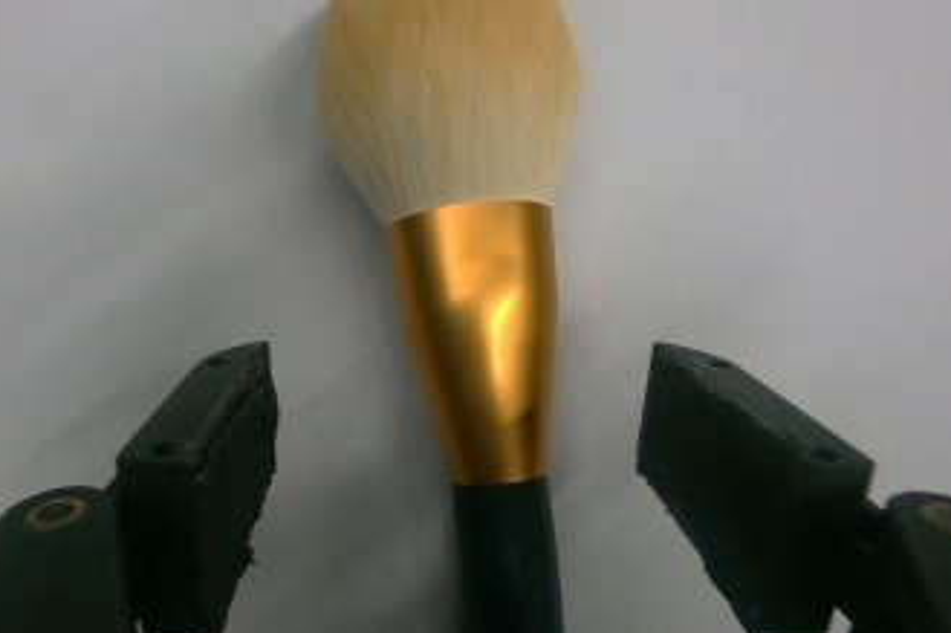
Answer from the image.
- If y coordinates were measured upward from the bottom edge of the photo, which of the handle or the gold ferrule would have the smaller y? Return JSON.
- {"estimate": "the handle"}
- With a dark bar growing down from the image's top, would the gold ferrule stay uncovered longer than the handle? Return JSON.
- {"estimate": "no"}
